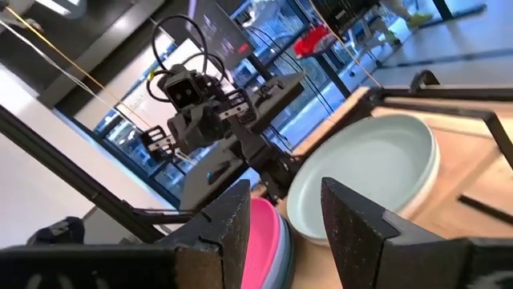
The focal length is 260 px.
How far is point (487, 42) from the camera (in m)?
2.087
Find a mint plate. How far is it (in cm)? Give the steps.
Position in the image: (369, 173)
Edges: (288, 202), (435, 143)
Span in pixels = sqrt((435 - 288)**2 + (202 - 143)**2) = 158 px
Real span ~ 17.9 cm
Distance = focal length * real span / span in pixels = 260 * 17.9 / 158 = 29.5 cm
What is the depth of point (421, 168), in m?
0.243
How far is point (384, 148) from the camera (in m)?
0.316
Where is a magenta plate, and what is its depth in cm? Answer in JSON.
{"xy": [264, 226], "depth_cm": 32.3}
